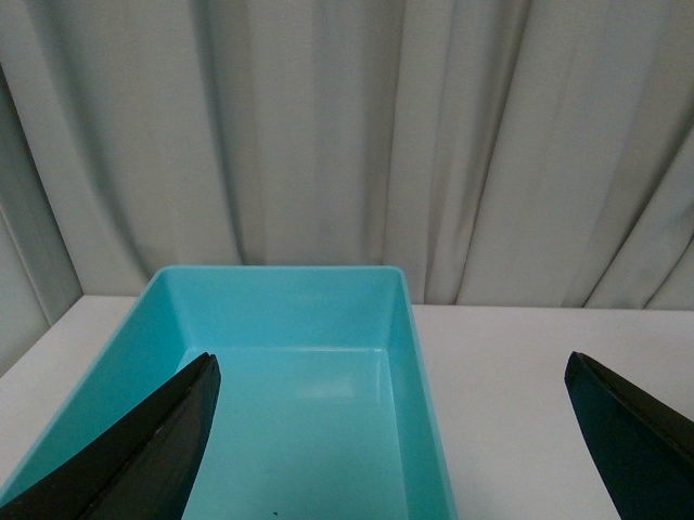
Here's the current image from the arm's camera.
Prompt: Up or down relative to the camera picture to get the arm pointing at the turquoise bin located at (323, 433)? Tell me briefly.
Response: Down.

Prompt: How far must I push the gripper forward so the fingertips line up with the turquoise bin located at (323, 433)? Tell me briefly.
Response: 176 mm along the approach axis.

Prompt: Could you tell me how far to the left or right the turquoise bin located at (323, 433) is from the fingers? Tell me briefly.
Response: 29 mm to the left to line up with the turquoise bin located at (323, 433).

